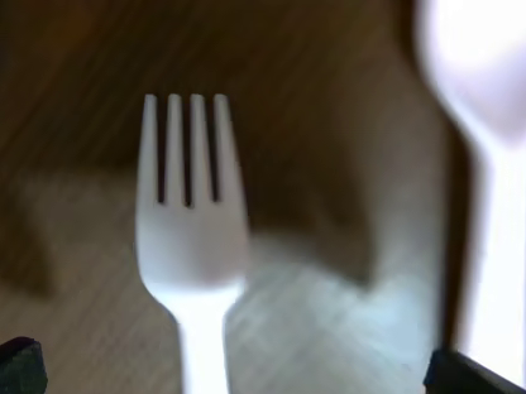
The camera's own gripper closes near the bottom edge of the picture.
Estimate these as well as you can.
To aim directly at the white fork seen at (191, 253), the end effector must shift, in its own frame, up.
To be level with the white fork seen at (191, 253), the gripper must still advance 12 mm.
